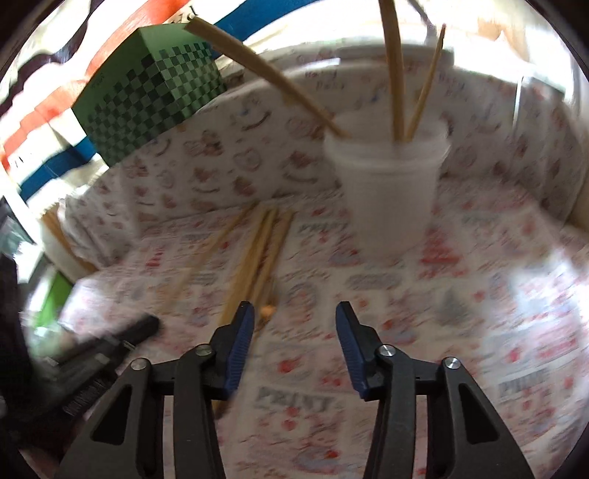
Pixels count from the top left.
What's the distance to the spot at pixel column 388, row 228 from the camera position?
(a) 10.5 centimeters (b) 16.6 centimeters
b
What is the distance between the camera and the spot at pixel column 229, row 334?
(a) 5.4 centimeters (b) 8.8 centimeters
b
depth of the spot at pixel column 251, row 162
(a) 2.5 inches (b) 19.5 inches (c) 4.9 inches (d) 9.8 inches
d
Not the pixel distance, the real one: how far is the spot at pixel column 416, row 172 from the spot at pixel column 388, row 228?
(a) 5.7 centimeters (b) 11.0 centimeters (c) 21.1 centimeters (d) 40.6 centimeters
a
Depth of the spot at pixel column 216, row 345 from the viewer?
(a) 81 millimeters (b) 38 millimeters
a
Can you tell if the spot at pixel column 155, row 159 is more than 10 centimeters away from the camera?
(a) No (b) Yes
b
